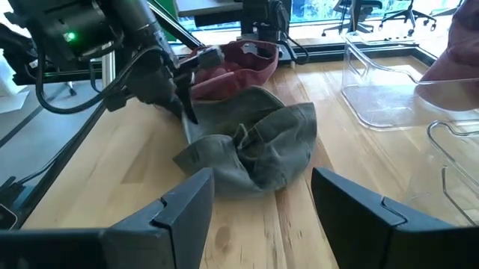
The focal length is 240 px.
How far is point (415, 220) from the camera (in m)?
0.060
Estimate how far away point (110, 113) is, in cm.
48.4
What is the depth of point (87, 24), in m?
0.258
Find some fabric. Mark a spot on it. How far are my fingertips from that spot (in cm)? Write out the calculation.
Where the fingertips would meet: pixel (266, 177), depth: about 10.9 cm
Fabric: pixel (251, 139), depth: about 34.2 cm
Forward = object depth - fingertip depth = 34.2 - 10.9 = 23.3 cm
Right of the fingertips: about 0.2 cm
Down from the fingertips: about -1.3 cm
Distance = sqrt(forward^2 + right^2 + down^2) = sqrt(23.3^2 + 0.2^2 + (-1.3)^2) = 23.3 cm
